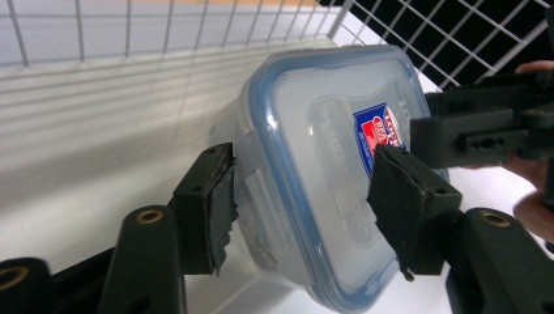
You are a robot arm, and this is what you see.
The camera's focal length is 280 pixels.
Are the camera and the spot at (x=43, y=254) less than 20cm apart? Yes
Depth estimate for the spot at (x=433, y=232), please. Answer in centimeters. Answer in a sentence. From where the picture was taken, the spot at (x=433, y=232) is about 7cm away.
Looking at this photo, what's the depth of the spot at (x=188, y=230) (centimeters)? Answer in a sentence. From the viewpoint of this photo, the spot at (x=188, y=230) is 7cm away.
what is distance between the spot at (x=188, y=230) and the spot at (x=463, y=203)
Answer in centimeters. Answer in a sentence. The real-world distance between the spot at (x=188, y=230) and the spot at (x=463, y=203) is approximately 27cm.
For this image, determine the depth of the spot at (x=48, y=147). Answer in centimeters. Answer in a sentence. The distance from the camera to the spot at (x=48, y=147) is 13cm.
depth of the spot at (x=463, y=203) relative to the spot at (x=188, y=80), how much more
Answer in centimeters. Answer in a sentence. Along the optical axis, the spot at (x=463, y=203) lies beyond the spot at (x=188, y=80) by 7cm.
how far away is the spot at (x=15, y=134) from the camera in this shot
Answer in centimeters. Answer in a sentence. The camera sees the spot at (x=15, y=134) at a depth of 12cm.
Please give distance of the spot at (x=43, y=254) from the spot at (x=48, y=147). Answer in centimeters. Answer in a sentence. Measured in 3D, the distance from the spot at (x=43, y=254) to the spot at (x=48, y=147) is 5cm.
